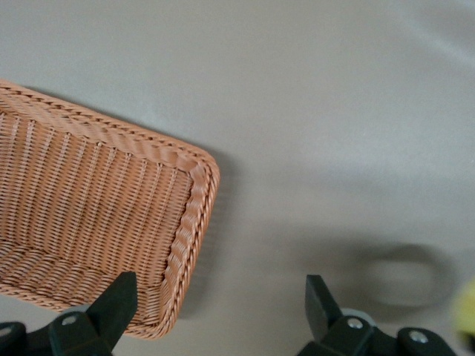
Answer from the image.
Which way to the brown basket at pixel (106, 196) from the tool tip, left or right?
left
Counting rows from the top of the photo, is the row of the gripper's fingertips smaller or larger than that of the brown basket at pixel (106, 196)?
larger
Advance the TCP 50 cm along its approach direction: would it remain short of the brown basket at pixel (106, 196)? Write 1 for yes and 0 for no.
0
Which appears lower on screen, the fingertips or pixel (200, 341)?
pixel (200, 341)
